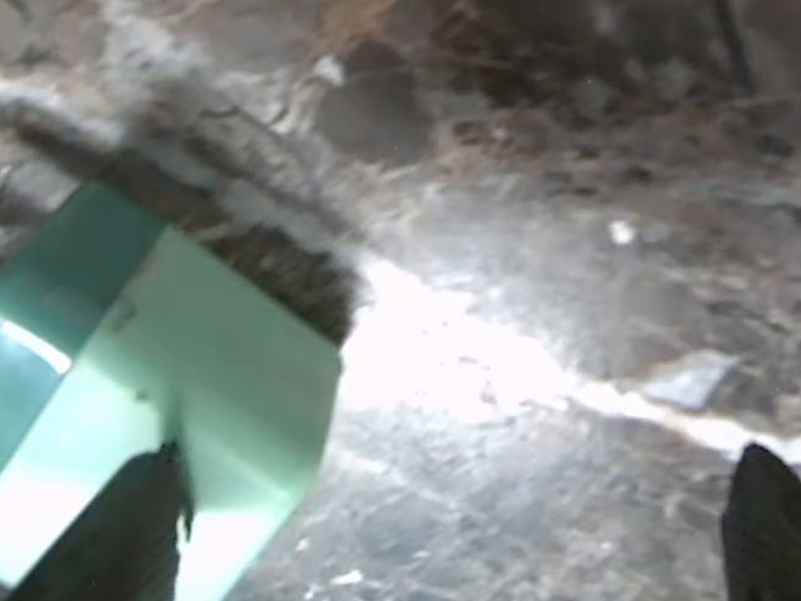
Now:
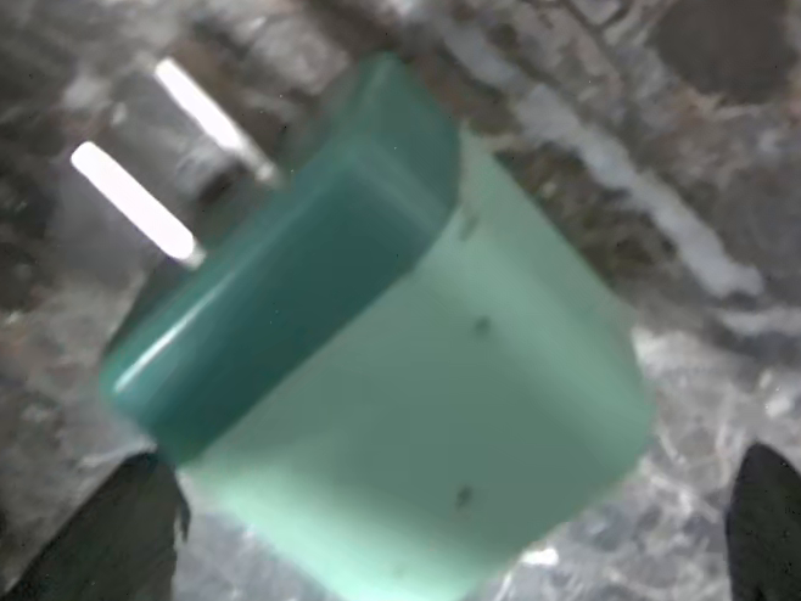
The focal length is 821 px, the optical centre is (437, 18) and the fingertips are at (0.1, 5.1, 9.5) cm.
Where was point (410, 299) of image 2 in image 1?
[81, 385]
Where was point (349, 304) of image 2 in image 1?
[38, 396]
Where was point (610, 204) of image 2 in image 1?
[320, 266]
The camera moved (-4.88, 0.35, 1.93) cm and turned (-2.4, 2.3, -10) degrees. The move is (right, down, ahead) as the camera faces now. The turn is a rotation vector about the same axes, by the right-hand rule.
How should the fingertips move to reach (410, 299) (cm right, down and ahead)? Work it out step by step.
Match in image 1: (81, 385)
Lens distortion: small
Corrected for the turn = (81, 385) rotated by (2.4, -2.3, 10) degrees = (-9, 281)
Shift in x = -9 - 410 = -419 px
Pixels from centre = -9 - 437 = -446 px
Depth = (focal length × move right - pixels from centre × move ahead) / shift = (821 × (-4.88) - (-446) × 1.93) / (-419) = (-4006.48 - (-860.78)) / (-419) = -3145.7 / (-419) = 7.5 cm
Right of the camera ≈ -0.2 cm
Down from the camera ≈ 2.4 cm
Offset = (right, down, depth) - fingertips = (-0.2, 2.4, 7.5) - (0.1, 5.1, 9.5) = (-0.3, -2.7, -2.0) cm
Between the fingers? no
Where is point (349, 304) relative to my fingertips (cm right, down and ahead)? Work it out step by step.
Match in image 1: (38, 396)
Lens distortion: small
Corrected for the turn = (38, 396) rotated by (2.4, -2.3, 10) degrees = (-54, 285)
Shift in x = -54 - 349 = -403 px
Pixels from centre = -54 - 437 = -491 px
Depth = (focal length × move right - pixels from centre × move ahead) / shift = (821 × (-4.88) - (-491) × 1.93) / (-403) = (-4006.48 - (-947.63)) / (-403) = -3058.85 / (-403) = 7.6 cm
Right of the camera = (x - centre x) × depth / focal length = (349 - 437) × 7.6 / 821 = -0.8 cm
Down from the camera = (y - centre y) × depth / focal length = (304 - 18) × 7.6 / 821 = 2.6 cm
Offset = (right, down, depth) - fingertips = (-0.8, 2.6, 7.6) - (0.1, 5.1, 9.5) = (-0.9, -2.5, -1.9) cm
Between the fingers? no
